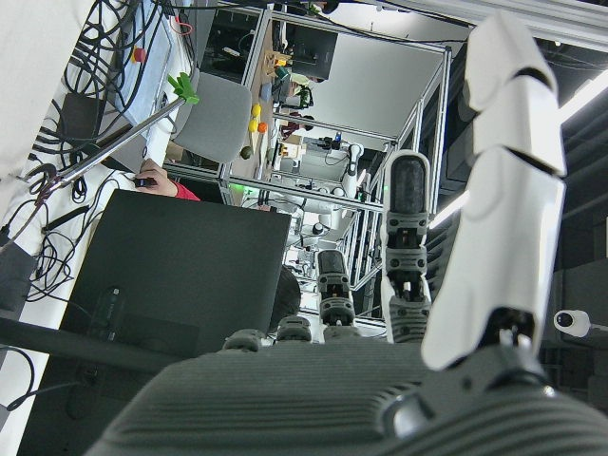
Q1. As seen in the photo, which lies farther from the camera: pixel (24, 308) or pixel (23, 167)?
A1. pixel (24, 308)

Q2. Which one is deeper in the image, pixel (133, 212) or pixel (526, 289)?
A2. pixel (133, 212)

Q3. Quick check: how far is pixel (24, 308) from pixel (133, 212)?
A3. roughly 241 millimetres

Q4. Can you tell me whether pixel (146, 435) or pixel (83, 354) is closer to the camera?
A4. pixel (146, 435)

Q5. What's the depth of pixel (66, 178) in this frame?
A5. roughly 642 millimetres

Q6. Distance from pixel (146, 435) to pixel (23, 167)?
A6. roughly 577 millimetres

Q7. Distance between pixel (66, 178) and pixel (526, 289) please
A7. roughly 685 millimetres

